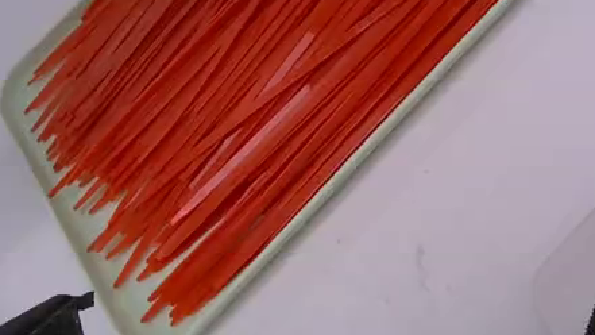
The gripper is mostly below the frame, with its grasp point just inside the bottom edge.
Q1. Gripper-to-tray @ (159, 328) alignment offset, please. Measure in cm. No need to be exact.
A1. To face the tray @ (159, 328) head-on, the hand should translate 9 centimeters left and 14 centimeters down.

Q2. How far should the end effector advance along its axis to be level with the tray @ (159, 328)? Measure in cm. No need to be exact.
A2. The tray @ (159, 328) lies ahead of the gripper tips, along the gripper axis, by 13 centimeters.

